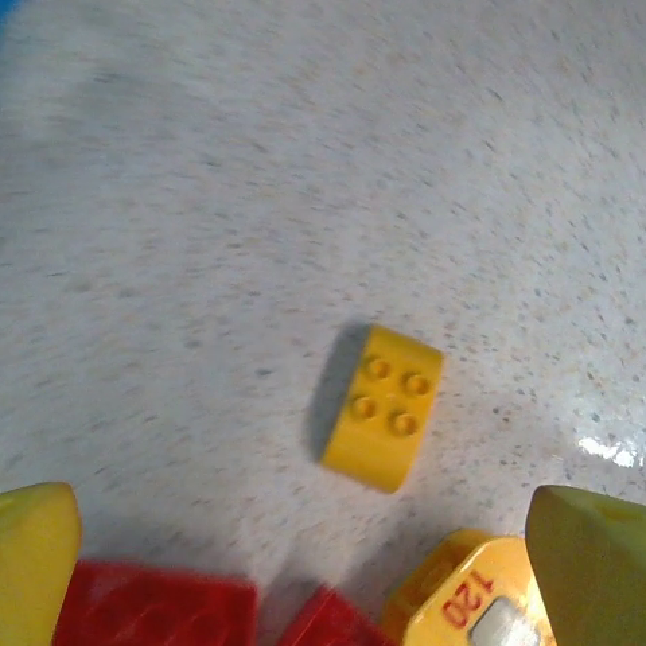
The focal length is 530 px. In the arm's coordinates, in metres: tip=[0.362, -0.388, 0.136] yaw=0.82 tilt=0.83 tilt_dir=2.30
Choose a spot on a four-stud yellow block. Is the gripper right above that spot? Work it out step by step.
Four-stud yellow block: pixel (381, 424)
Spot straight below the gripper: (271, 515)
Error right in the picture ≈ 0.039 m
Error up in the picture ≈ 0.033 m
Picture right, in the arm's axes = (cos(yaw), sin(yaw)) = (cos(0.82), sin(0.82)) = (0.682, 0.731)
Picture up, in the arm's axes = (-sin(yaw), cos(yaw)) = (-0.731, 0.682)
Move = error right · picture right + error up · picture up = 0.039 · (0.682, 0.731) + 0.033 · (-0.731, 0.682) = (0.002, 0.051) m
New position = tip + move = (0.362, -0.388) + (0.002, 0.051) = (0.364, -0.337) m
Distance to move = √(0.002² + 0.051²) = 0.051 m
Lined up (within 0.02 m)? 0.051 ≥ 0.02, so no
